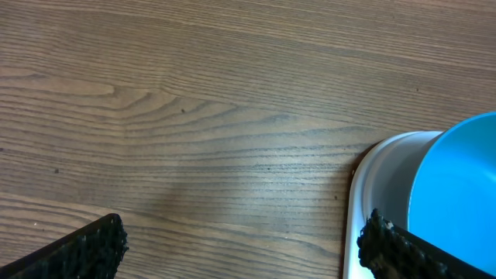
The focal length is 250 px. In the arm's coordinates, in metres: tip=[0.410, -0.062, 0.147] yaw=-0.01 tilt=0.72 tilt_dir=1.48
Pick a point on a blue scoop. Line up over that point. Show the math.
Blue scoop: at (452, 210)
Going straight down, the gripper lands at: (236, 216)
Gap right in the image ≈ 0.182 m
Gap up in the image ≈ 0.008 m
Image right, in the arm's axes = (cos(yaw), sin(yaw)) = (cos(-0.01), sin(-0.01)) = (1.000, -0.010)
Image up, in the arm's axes = (-sin(yaw), cos(yaw)) = (0.010, 1.000)
Move = gap right * image right + gap up * image up = 0.182 * (1.000, -0.010) + 0.008 * (0.010, 1.000) = (0.182, 0.006) m
Target = tip + move = (0.410, -0.062) + (0.182, 0.006) = (0.592, -0.056) m
Distance to move = sqrt(0.182^2 + 0.006^2) = 0.182 m
Lined up before the move (within 0.02 m)? 0.182 >= 0.02, so no
